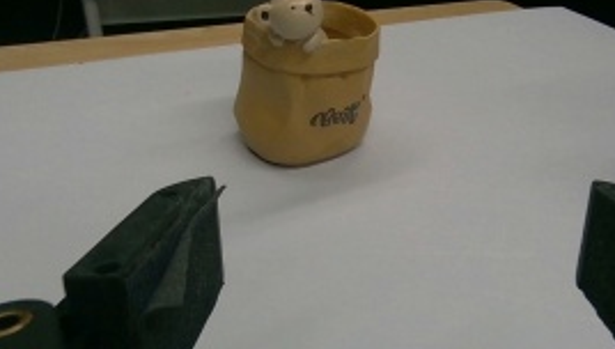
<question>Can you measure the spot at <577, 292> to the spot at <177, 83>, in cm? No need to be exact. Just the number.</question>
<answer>30</answer>
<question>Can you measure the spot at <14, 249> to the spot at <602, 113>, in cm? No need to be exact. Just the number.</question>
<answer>42</answer>
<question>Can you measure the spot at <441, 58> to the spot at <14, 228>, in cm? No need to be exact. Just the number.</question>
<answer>37</answer>
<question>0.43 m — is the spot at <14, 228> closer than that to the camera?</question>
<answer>Yes.</answer>
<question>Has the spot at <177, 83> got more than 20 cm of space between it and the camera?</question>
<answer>Yes.</answer>
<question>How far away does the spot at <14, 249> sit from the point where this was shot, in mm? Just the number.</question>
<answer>234</answer>
